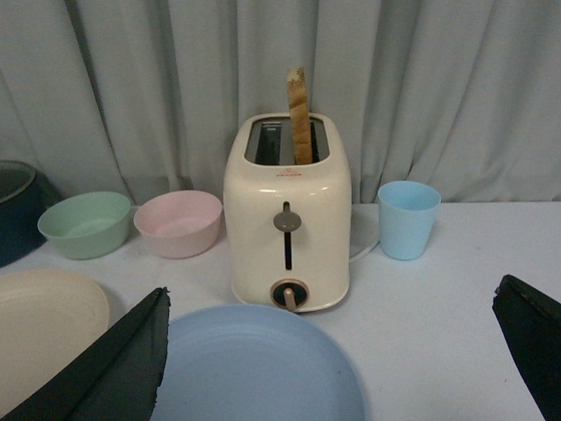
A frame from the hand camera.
* **end-effector offset to the blue plate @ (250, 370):** 3.9 centimeters left, 25.2 centimeters down and 16.5 centimeters forward
* **the light blue cup ahead of fingertips along the gripper's pointing direction:** 32.2 centimeters
* **lateral gap from the jaws to the light blue cup:** 14.2 centimeters right
